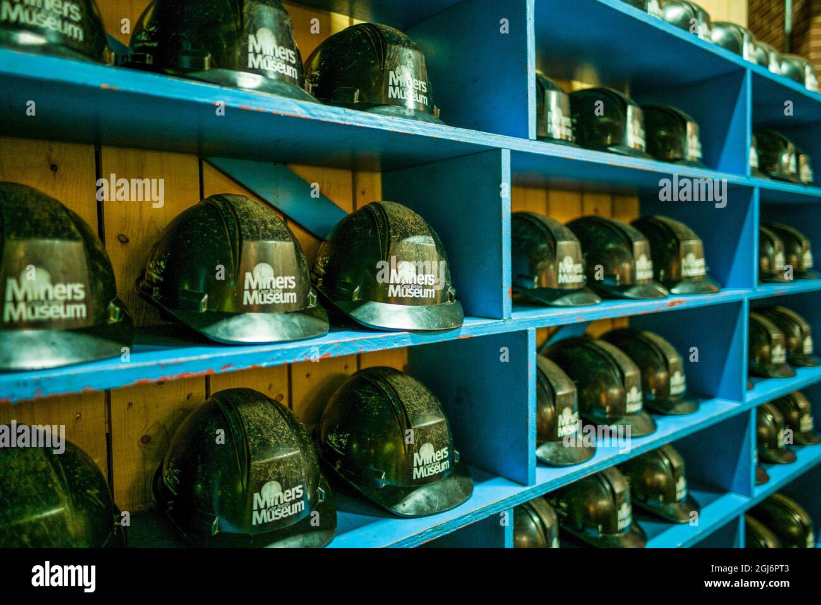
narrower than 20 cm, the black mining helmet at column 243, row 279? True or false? False
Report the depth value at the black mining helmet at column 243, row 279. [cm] 88.9 cm
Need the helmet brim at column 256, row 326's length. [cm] 21.3 cm
